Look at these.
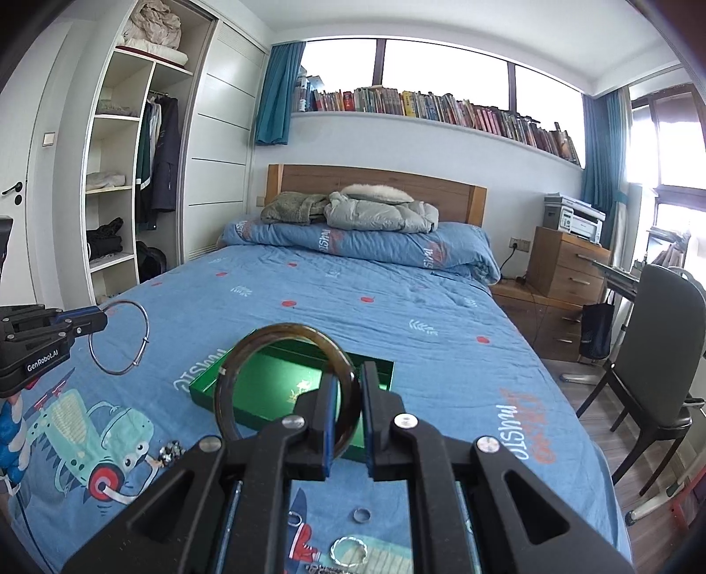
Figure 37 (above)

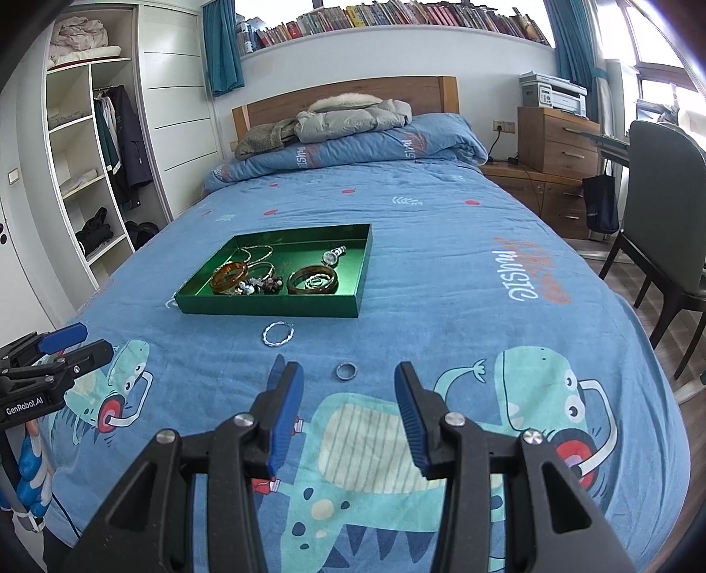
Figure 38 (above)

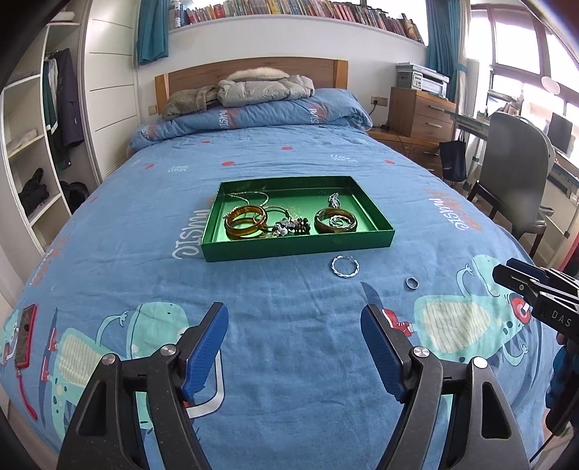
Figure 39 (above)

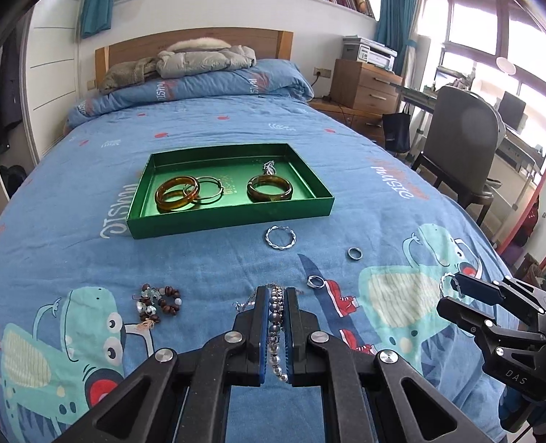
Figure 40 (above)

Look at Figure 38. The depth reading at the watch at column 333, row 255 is 44.2cm.
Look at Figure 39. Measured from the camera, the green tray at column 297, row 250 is 32.6cm away.
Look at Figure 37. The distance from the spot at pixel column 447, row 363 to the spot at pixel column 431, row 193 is 139.8cm.
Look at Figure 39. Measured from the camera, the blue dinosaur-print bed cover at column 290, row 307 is 26.5cm away.
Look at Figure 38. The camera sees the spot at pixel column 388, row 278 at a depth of 39.1cm.
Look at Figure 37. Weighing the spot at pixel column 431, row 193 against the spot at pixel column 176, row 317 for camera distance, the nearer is the spot at pixel column 176, row 317.
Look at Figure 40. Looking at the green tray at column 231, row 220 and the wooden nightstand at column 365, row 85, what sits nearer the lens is the green tray.
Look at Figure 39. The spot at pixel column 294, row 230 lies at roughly 37.4cm from the camera.
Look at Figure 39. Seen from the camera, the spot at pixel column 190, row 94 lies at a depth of 103.8cm.
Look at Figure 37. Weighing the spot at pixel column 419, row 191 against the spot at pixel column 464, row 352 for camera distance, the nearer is the spot at pixel column 464, row 352.
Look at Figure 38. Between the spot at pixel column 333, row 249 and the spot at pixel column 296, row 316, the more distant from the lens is the spot at pixel column 333, row 249.
